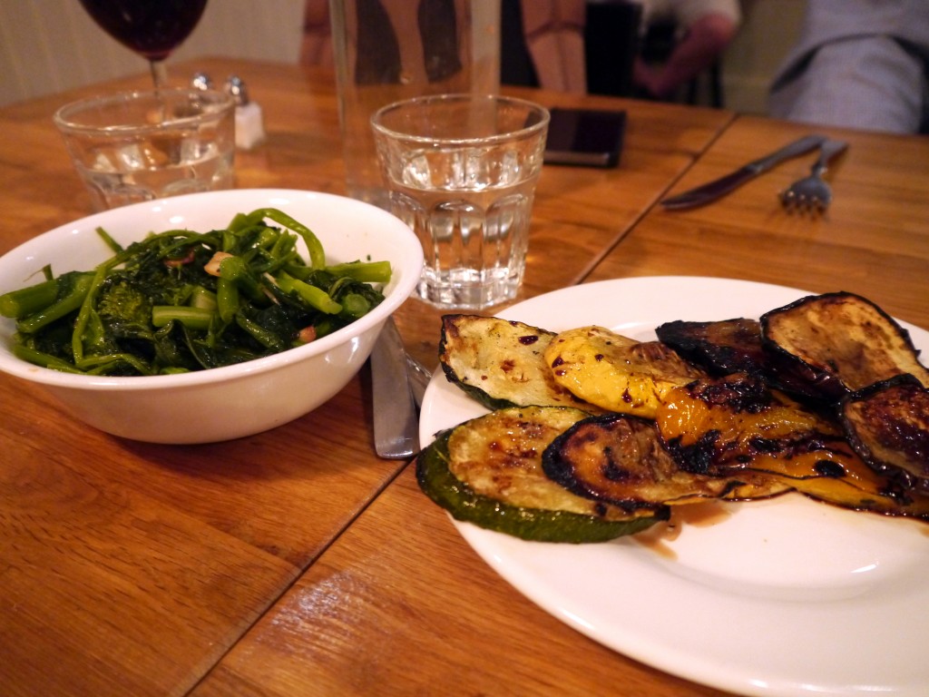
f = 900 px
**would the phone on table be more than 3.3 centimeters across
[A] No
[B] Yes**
B

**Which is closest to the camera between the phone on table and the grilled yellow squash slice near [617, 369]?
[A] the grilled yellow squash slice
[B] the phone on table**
A

